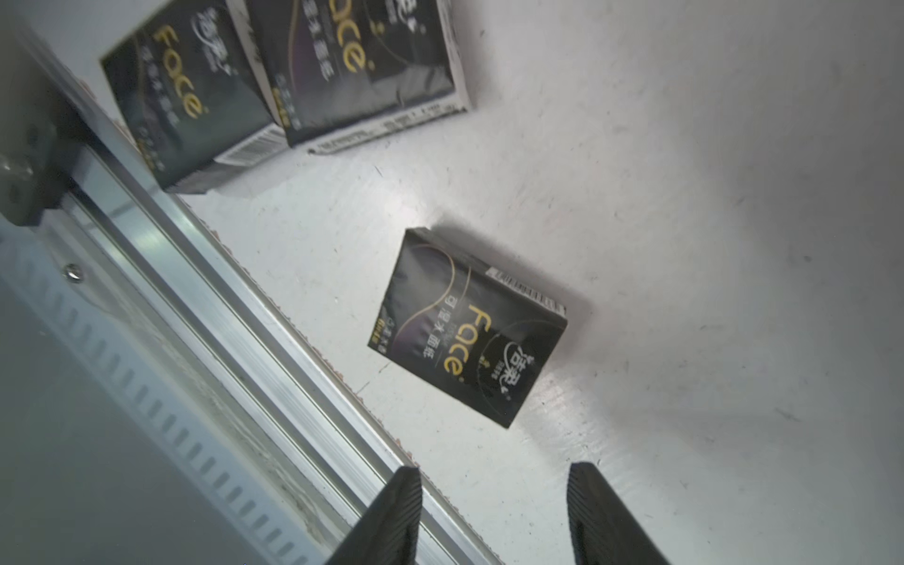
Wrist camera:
Q: For the fingers to point straight at the box near (469,328), how much horizontal and vertical travel is needed?
A: left: 0.5 centimetres; up: 3.1 centimetres
Q: How much farther forward along the tool axis is the black packet near (186,85) than the fingertips?
A: 5.6 centimetres
Q: Which way should you move, and how far in each direction, so you point directly at the black packet near (186,85)?
A: left: 9.6 centimetres; up: 9.8 centimetres
